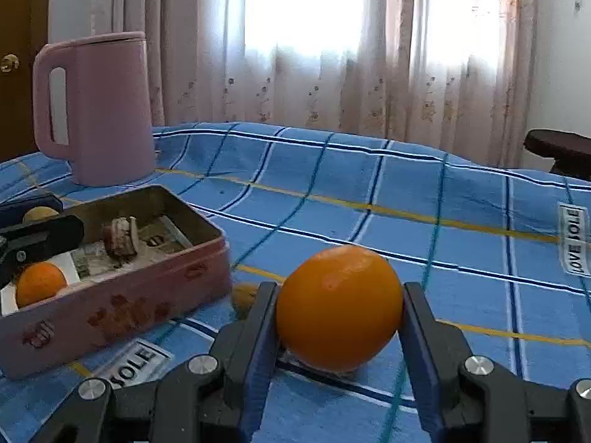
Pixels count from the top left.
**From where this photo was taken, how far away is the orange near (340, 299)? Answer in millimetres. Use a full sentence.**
From the lens, the orange near (340, 299) is about 99 millimetres away.

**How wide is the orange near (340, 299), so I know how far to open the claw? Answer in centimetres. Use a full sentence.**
The orange near (340, 299) has a width of 3.8 centimetres.

